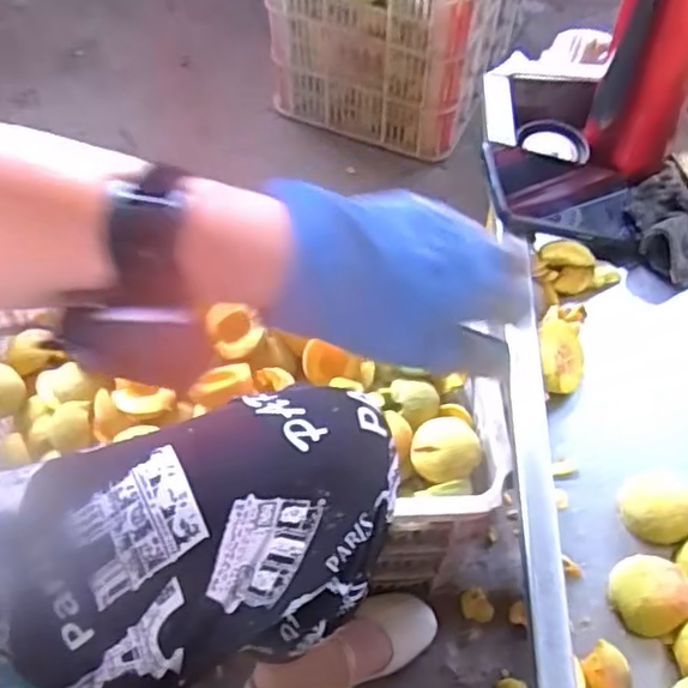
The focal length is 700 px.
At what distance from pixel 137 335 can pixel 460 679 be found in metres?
0.624

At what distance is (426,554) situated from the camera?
27.85 inches

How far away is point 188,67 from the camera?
5.099 ft

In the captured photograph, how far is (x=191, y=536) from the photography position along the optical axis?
15.70 inches

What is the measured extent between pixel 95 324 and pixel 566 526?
0.331m

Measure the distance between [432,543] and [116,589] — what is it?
373 millimetres

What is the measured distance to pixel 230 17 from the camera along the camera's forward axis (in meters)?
1.587

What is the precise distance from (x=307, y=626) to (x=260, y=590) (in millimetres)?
99

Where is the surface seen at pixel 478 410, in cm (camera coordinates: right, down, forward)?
(13.7, 7.2, 69.8)

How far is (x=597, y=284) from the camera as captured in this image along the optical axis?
0.598 meters

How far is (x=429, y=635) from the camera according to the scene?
0.763 meters

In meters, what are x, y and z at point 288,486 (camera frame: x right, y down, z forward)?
(-0.032, 0.086, 0.406)

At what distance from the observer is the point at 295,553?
41.3 centimetres

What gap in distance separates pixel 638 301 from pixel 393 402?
246mm

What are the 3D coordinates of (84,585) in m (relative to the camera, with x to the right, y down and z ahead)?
(-0.147, 0.139, 0.389)

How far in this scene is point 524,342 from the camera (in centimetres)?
42.7

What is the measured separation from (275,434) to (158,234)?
0.141 meters

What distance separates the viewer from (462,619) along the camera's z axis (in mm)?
800
